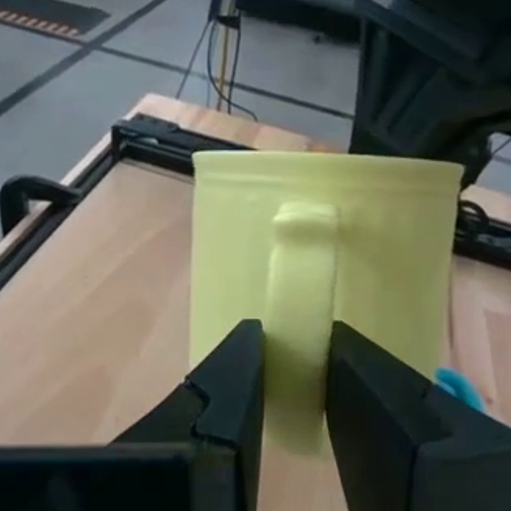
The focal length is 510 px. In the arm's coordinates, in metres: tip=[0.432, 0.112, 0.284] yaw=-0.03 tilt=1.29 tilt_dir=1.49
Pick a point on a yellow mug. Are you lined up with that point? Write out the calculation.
Yellow mug: at (322, 227)
Where the gripper would land, going straight down: (291, 341)
Offset right in the image ≈ 0.000 m
Offset up in the image ≈ 0.002 m
Image right, in the arm's axes = (cos(yaw), sin(yaw)) = (cos(-0.03), sin(-0.03)) = (1.000, -0.030)
Image up, in the arm's axes = (-sin(yaw), cos(yaw)) = (0.030, 1.000)
Move = offset right × image right + offset up × image up = 0.000 × (1.000, -0.030) + 0.002 × (0.030, 1.000) = (0.000, 0.002) m
New position = tip + move = (0.432, 0.112) + (0.000, 0.002) = (0.432, 0.114) m
Length of the move = √(0.000² + 0.002²) = 0.002 m
Lined up (within 0.02 m)? 0.002 < 0.02, so yes
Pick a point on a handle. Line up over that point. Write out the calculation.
Handle: at (297, 316)
Where the gripper would land, going straight down: (291, 341)
Offset right in the image ≈ -0.002 m
Offset up in the image ≈ -0.006 m (as if seen from straight overhead; perspective puts the point's pixel above the landing spot)
Image right, in the arm's axes = (cos(yaw), sin(yaw)) = (cos(-0.03), sin(-0.03)) = (1.000, -0.030)
Image up, in the arm's axes = (-sin(yaw), cos(yaw)) = (0.030, 1.000)
Move = offset right × image right + offset up × image up = -0.002 × (1.000, -0.030) + (-0.006) × (0.030, 1.000) = (-0.002, -0.006) m
New position = tip + move = (0.432, 0.112) + (-0.002, -0.006) = (0.430, 0.106) m
Length of the move = √((-0.002)² + (-0.006)²) = 0.006 m
Lined up to begin with (within 0.02 m)? 0.006 < 0.02, so yes
